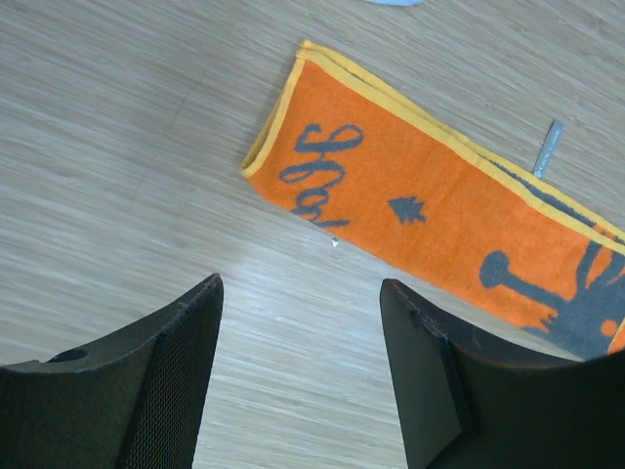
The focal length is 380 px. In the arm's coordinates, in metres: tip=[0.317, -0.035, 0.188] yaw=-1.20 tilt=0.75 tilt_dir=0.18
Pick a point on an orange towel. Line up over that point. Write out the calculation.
Orange towel: at (348, 155)
Where the gripper would land: (270, 229)
Offset right in the image ≈ 0.066 m
Offset up in the image ≈ 0.061 m
Image right, in the arm's axes = (cos(yaw), sin(yaw)) = (cos(-1.20), sin(-1.20)) = (0.362, -0.932)
Image up, in the arm's axes = (-sin(yaw), cos(yaw)) = (0.932, 0.362)
Move = offset right × image right + offset up × image up = 0.066 × (0.362, -0.932) + 0.061 × (0.932, 0.362) = (0.081, -0.039) m
Target = tip + move = (0.317, -0.035) + (0.081, -0.039) = (0.398, -0.074) m
Length of the move = √(0.081² + (-0.039)²) = 0.090 m
Lined up to begin with (within 0.02 m)? 0.090 ≥ 0.02, so no
